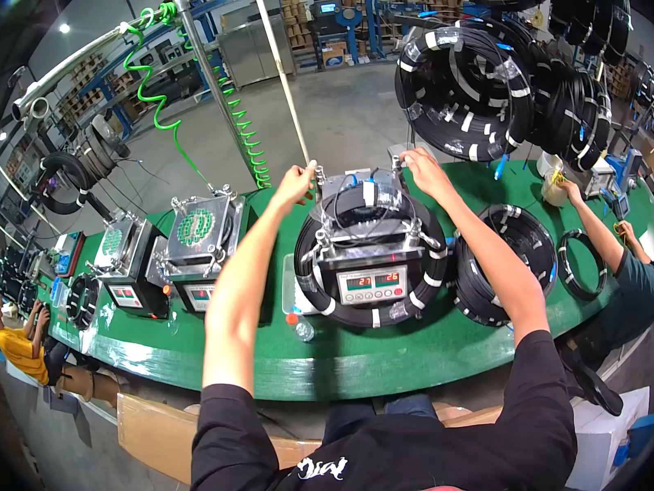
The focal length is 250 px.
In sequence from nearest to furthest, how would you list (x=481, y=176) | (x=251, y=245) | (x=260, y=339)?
1. (x=251, y=245)
2. (x=260, y=339)
3. (x=481, y=176)

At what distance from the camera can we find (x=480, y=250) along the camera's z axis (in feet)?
1.23

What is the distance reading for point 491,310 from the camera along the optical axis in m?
0.48

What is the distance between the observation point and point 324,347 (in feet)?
2.08

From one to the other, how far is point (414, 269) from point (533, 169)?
2.759 ft

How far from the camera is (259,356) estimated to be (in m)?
0.64

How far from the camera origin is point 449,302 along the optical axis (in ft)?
2.00

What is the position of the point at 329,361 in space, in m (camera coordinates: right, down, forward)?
(0.007, 0.304, 0.611)

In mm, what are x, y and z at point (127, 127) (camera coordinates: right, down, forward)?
(-5101, -2878, 4307)

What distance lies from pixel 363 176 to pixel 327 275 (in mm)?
232

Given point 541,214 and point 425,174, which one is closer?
point 425,174

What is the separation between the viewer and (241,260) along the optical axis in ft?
1.16

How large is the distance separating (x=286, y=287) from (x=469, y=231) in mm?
485

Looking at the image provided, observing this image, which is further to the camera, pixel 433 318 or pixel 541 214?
pixel 541 214

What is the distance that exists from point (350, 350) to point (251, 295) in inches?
14.95

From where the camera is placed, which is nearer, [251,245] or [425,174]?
[251,245]

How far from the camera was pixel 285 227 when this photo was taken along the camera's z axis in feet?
2.70

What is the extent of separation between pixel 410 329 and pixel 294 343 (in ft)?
1.03

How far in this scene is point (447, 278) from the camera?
624 millimetres

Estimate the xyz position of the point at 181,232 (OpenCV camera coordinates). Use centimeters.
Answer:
(-36.3, -2.7, 54.9)

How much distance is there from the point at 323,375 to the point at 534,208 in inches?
36.23

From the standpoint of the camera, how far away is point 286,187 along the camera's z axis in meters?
0.49

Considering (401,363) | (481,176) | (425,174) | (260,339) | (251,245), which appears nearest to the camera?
(251,245)
